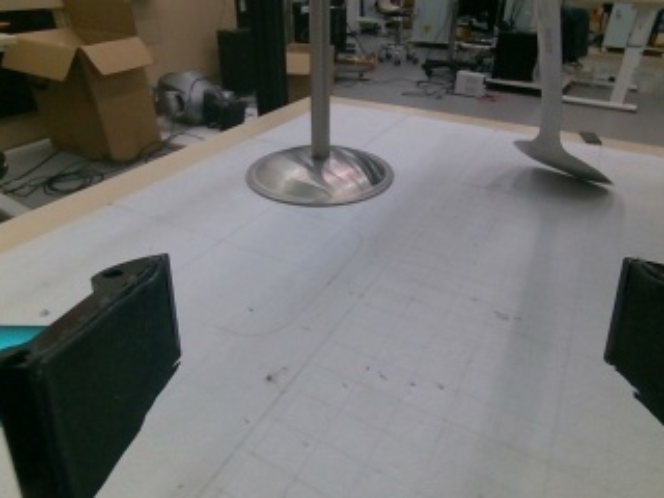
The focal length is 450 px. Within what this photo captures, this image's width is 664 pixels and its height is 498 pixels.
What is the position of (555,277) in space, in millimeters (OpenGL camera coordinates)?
(159, -20, -315)

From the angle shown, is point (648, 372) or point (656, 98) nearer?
point (648, 372)

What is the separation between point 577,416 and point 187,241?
28.4 centimetres

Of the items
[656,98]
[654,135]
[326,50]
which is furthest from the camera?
[656,98]

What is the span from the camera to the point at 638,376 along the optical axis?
0.078 m

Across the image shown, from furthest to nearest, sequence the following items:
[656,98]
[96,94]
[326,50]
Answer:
[656,98], [96,94], [326,50]

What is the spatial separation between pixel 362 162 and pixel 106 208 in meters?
0.245

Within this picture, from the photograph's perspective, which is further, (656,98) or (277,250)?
(656,98)

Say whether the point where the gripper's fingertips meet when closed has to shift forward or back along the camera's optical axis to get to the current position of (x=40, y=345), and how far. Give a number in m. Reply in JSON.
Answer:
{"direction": "back", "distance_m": 0.053}

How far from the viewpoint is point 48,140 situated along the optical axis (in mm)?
2338

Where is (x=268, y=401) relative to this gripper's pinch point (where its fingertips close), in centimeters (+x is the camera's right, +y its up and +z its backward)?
(-4.5, -6.8, -11.2)

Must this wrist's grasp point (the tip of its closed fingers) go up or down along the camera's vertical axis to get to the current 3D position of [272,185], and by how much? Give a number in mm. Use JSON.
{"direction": "up", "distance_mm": 68}

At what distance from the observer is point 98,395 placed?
0.217 feet

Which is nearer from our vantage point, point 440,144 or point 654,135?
point 440,144

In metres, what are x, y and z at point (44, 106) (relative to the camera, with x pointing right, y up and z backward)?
(-1.336, 0.662, -2.127)

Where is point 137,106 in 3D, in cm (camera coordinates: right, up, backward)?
(-89.3, 65.6, -209.9)

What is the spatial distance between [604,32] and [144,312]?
13.705 feet

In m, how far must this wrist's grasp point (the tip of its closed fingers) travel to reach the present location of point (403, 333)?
0.161

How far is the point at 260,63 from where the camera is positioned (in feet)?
4.670

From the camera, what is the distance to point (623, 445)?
0.202m

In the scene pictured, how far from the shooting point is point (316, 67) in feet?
1.345

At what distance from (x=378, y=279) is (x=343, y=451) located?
13.5 cm

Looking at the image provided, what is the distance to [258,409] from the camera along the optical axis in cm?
22.1

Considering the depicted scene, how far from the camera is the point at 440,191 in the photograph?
43.4 cm

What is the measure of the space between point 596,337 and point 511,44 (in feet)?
11.188

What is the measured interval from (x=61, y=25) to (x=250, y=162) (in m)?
2.272

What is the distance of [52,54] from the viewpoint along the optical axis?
1.848 m
